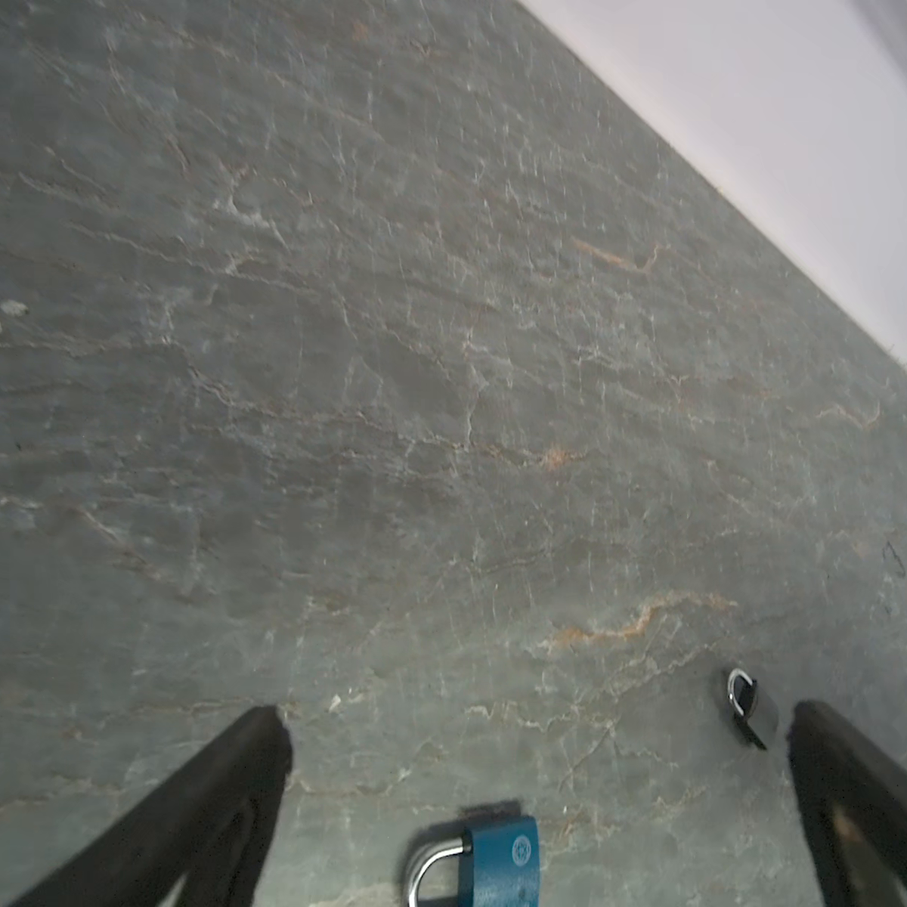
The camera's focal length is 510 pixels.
can u tell if the blue padlock near (495, 848) is left or right of gripper
A. left
B. right
Answer: A. left
Determine the vertical component, in the gripper camera image, of the blue padlock near (495, 848)'s offset from the gripper's pointing line.
A. up 0.166 meters
B. down 0.166 meters
Answer: B. down 0.166 meters
Along the approach axis only, how far from the fingertips to the blue padlock near (495, 848)?
A. 0.133 meters
B. 0.035 meters
C. 0.068 meters
D. 0.018 meters
Answer: C. 0.068 meters
